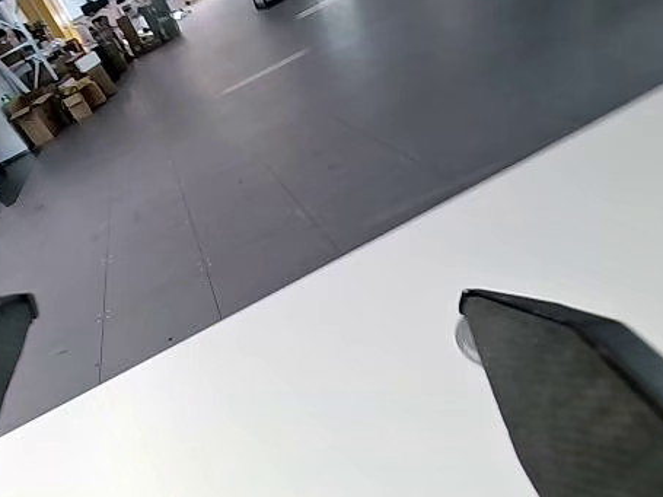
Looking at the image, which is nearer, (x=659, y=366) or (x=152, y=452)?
(x=659, y=366)

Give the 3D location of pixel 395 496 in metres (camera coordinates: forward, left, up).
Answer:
(0.230, -0.035, -0.133)

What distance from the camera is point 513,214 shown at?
38.5 cm

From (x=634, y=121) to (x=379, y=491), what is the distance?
1.282 ft

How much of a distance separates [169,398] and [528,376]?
1.059ft

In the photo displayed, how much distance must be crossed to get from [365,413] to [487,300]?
20.9 centimetres

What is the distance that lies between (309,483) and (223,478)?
61 mm

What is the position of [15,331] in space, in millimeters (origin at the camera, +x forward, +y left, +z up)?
(83, 65, -17)

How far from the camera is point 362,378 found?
11.78 inches

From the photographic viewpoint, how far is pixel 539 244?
1.149 ft

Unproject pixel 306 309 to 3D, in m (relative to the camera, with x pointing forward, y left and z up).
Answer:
(0.368, 0.021, -0.052)

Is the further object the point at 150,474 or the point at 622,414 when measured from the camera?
the point at 150,474

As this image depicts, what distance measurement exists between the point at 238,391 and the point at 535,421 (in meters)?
0.281

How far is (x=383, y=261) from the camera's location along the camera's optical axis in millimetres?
387

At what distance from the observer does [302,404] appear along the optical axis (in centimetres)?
29.7

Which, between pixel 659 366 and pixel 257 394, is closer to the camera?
pixel 659 366

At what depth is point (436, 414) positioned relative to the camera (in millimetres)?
262

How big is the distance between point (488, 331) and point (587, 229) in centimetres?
30.0

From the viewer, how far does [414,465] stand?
241mm

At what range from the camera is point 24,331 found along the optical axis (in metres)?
0.087

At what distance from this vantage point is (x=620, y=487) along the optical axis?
0.055 metres
